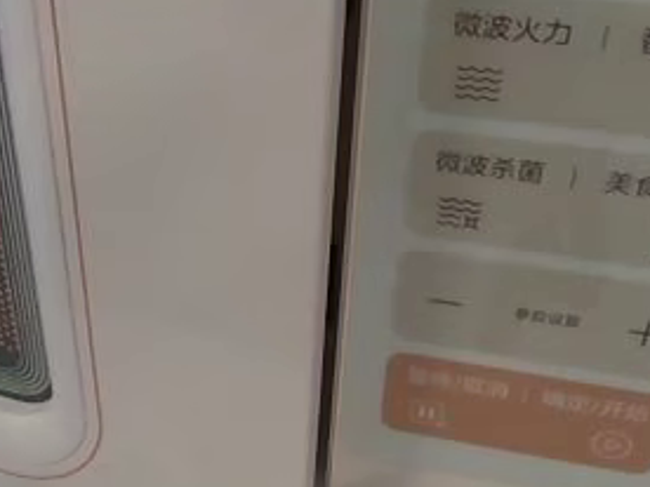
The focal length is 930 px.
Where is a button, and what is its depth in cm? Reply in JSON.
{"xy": [629, 69], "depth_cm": 15.1}
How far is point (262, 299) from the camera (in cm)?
16.7
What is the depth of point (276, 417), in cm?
18.5
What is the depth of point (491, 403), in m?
0.20
